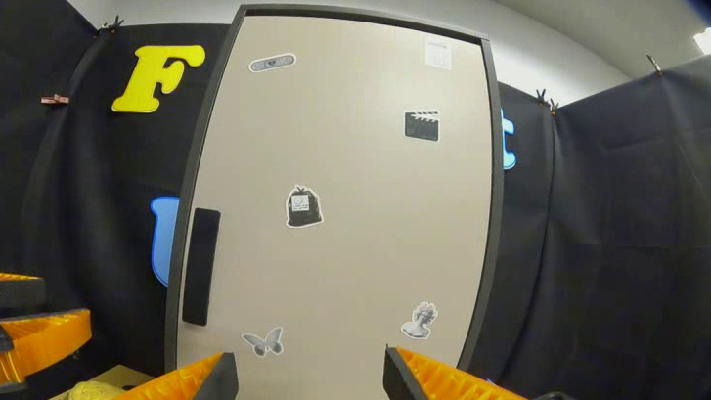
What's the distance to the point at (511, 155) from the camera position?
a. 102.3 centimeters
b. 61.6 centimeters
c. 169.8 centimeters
a
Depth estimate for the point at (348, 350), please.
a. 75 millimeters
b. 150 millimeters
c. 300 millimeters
c
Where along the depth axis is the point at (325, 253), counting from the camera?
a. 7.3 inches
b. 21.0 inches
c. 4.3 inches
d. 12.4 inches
d
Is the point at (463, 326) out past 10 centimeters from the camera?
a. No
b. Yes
b
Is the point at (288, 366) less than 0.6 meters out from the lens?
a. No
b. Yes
b
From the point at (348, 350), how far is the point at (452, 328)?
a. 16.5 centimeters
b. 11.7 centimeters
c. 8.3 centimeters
b
